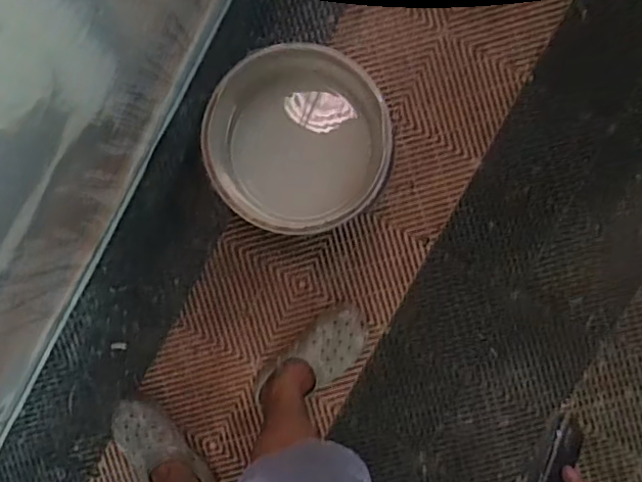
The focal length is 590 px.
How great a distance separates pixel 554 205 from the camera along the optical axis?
118.7cm

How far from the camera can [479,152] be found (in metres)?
1.207

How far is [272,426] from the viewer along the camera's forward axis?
110.2 cm

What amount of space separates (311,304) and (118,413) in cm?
46.7

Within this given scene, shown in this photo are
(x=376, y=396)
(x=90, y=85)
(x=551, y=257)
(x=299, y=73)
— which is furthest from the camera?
(x=376, y=396)

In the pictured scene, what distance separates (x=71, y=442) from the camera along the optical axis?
4.233ft

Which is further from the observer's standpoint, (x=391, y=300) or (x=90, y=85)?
(x=391, y=300)

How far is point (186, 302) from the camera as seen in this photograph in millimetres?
1279

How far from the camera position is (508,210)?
48.74 inches

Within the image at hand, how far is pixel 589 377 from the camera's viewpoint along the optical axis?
128.8 cm

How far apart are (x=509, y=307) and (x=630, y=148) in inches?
16.86

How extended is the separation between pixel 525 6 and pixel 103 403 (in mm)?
1212

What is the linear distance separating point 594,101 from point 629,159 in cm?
17.6

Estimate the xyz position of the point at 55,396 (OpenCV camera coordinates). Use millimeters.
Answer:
(-580, 341, 1285)

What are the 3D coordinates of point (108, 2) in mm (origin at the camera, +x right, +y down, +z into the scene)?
(-206, -232, 571)

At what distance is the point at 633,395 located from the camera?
1.340 m

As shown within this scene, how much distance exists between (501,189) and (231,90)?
647mm

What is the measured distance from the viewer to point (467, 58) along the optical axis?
1204 mm

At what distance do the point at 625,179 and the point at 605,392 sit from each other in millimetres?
485

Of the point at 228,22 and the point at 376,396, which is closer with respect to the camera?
the point at 228,22

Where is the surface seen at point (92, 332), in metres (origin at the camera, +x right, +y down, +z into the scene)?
(-0.499, 0.200, 1.282)

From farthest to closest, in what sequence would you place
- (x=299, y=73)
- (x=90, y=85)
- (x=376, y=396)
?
(x=376, y=396), (x=299, y=73), (x=90, y=85)
